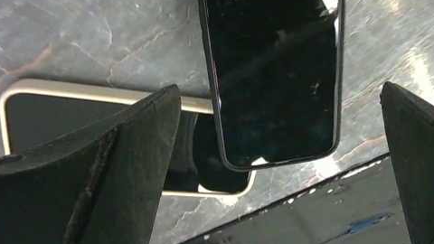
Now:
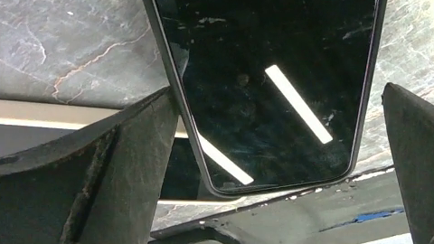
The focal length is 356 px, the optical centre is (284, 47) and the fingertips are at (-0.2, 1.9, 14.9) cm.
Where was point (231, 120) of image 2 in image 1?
[245, 86]
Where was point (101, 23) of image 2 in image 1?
[156, 13]
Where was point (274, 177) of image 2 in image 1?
[275, 150]
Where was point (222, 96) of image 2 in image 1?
[240, 63]
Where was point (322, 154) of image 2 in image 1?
[312, 125]
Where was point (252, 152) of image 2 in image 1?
[258, 119]
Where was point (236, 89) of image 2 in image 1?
[249, 55]
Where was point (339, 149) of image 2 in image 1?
[325, 120]
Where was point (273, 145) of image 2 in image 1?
[274, 113]
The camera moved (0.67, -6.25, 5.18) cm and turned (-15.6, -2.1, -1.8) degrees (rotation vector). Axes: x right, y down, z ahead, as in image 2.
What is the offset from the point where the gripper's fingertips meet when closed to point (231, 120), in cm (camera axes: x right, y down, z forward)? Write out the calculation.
Match in image 1: (245, 86)
Lens distortion: small
Without the rotation = (245, 86) rotated by (15.6, 2.1, 1.8) degrees = (258, -13)
Disparity in y = -13 - 120 = -133 px
Pixels from centre = -13 - 47 = -60 px
Depth = (focal length * move down - pixels from centre * move ahead) / disparity = (356 * (-6.25) - (-60) * 5.18) / (-133) = (-2225 - (-310.8)) / (-133) = -1914.2 / (-133) = 14.4 cm
Right of the camera = (x - centre x) * depth / focal length = (231 - 284) * 14.4 / 356 = -2.1 cm
Down from the camera = (y - centre y) * depth / focal length = (120 - 47) * 14.4 / 356 = 3.0 cm
From the fingertips = (right, down, depth) - fingertips = (-2.1, 3.0, 14.4) - (-0.2, 1.9, 14.9) = (-1.9, 1.1, -0.5) cm
Would the fingertips close on that exact spot? yes
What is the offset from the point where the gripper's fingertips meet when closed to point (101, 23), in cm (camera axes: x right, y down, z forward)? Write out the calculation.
Match in image 1: (156, 13)
Lens distortion: small
Without the rotation = (156, 13) rotated by (15.6, 2.1, 1.8) degrees = (165, -93)
Disparity in y = -93 - 23 = -116 px
Pixels from centre = -93 - 47 = -140 px
Depth = (focal length * move down - pixels from centre * move ahead) / disparity = (356 * (-6.25) - (-140) * 5.18) / (-116) = (-2225 - (-725.2)) / (-116) = -1499.8 / (-116) = 12.9 cm
Right of the camera = (x - centre x) * depth / focal length = (101 - 284) * 12.9 / 356 = -6.6 cm
Down from the camera = (y - centre y) * depth / focal length = (23 - 47) * 12.9 / 356 = -0.9 cm
From the fingertips = (right, down, depth) - fingertips = (-6.6, -0.9, 12.9) - (-0.2, 1.9, 14.9) = (-6.4, -2.8, -2.0) cm
Would the fingertips close on that exact spot? no
